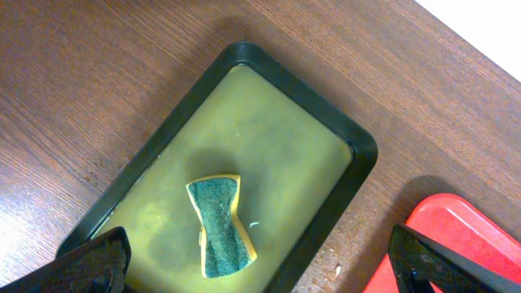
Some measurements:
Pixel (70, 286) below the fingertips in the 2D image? yes
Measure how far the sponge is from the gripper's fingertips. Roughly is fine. 16 cm
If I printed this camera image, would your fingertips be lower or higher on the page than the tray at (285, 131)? lower
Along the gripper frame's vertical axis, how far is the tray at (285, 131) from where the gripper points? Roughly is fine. 4 cm down
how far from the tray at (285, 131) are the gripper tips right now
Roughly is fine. 21 cm
